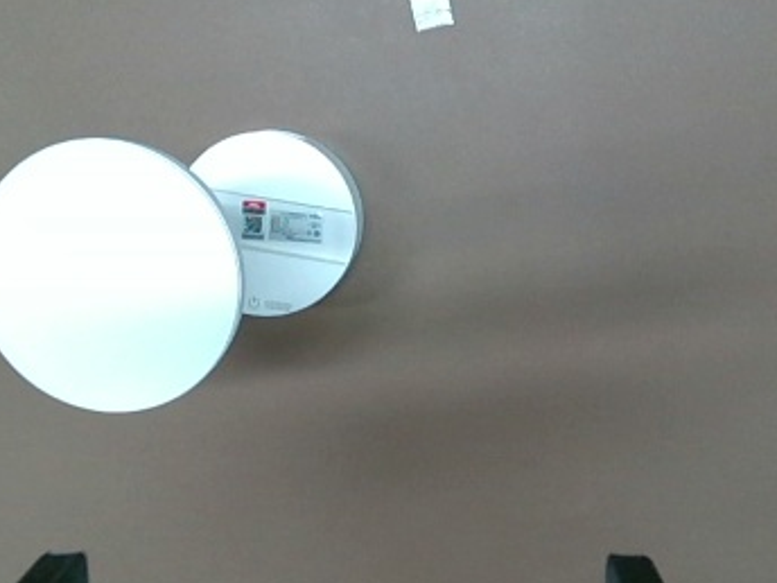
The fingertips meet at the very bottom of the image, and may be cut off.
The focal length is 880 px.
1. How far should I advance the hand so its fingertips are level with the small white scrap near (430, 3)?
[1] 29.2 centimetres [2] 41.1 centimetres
[2]
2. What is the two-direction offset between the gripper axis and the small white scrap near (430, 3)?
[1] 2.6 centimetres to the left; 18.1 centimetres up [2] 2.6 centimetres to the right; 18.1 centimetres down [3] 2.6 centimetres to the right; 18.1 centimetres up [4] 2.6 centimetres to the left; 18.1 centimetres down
[3]
